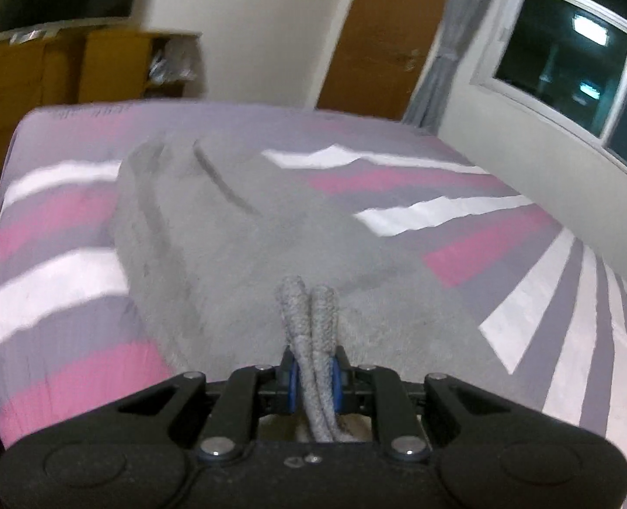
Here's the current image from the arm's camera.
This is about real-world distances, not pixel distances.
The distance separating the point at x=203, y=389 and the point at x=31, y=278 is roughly 0.184 m.
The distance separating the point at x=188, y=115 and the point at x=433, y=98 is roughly 1.603 m.
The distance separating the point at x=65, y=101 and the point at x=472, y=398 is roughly 1.700 m.
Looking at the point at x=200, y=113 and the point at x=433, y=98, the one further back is the point at x=433, y=98.
